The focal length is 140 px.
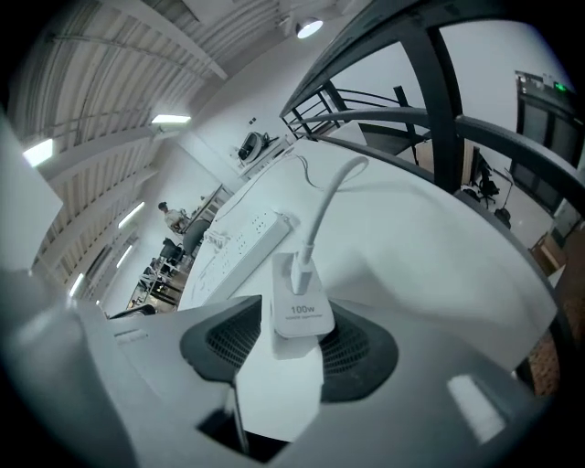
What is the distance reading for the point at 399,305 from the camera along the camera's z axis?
71 millimetres

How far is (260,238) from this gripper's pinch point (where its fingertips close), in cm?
9.5

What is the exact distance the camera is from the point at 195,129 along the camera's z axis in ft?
8.73

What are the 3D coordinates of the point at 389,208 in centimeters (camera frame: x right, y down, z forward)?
(9.7, -2.1, 11.7)

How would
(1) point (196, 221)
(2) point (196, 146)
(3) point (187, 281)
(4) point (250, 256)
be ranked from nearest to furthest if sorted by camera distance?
(4) point (250, 256) < (3) point (187, 281) < (1) point (196, 221) < (2) point (196, 146)

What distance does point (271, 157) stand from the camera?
1.14m

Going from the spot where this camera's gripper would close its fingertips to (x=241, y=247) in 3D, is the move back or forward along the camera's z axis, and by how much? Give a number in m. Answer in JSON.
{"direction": "forward", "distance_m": 0.096}

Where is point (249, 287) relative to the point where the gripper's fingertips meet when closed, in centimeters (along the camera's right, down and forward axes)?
(-4.9, 2.7, 7.1)

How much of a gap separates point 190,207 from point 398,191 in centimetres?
512.1

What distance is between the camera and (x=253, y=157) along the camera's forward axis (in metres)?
1.20

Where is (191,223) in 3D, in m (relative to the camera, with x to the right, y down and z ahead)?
(-2.102, -0.136, 2.551)

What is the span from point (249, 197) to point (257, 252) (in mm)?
320

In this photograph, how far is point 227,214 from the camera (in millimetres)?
536

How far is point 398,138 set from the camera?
220.9cm

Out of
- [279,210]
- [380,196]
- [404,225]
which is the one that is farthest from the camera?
[279,210]

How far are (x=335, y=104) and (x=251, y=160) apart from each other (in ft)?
6.90

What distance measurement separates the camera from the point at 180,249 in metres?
3.70

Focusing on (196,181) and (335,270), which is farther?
(196,181)

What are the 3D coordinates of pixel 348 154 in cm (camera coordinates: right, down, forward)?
(10.8, -14.2, 22.6)

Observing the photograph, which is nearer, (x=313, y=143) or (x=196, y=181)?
(x=313, y=143)

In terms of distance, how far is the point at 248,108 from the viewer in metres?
2.66

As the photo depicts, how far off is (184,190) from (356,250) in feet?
16.20

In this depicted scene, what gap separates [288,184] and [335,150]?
0.13 meters

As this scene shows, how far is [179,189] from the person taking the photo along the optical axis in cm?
348.1

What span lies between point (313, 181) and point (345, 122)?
9.398 feet

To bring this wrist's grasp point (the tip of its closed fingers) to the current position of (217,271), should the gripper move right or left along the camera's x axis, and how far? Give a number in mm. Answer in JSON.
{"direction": "left", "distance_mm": 115}

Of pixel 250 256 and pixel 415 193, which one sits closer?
pixel 415 193
